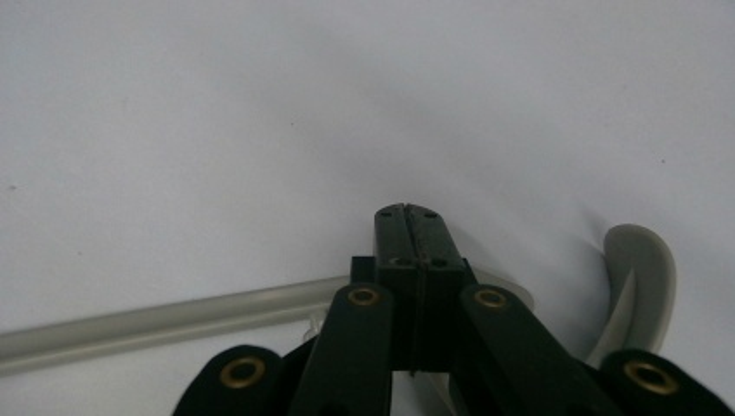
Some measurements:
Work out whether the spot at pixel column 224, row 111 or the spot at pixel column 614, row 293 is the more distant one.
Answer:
The spot at pixel column 224, row 111
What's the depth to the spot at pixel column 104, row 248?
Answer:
11.1 cm
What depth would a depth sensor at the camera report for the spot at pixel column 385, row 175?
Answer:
12.7 cm
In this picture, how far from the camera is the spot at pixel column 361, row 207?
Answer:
12.3 cm
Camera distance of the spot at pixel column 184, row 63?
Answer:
13.4 cm
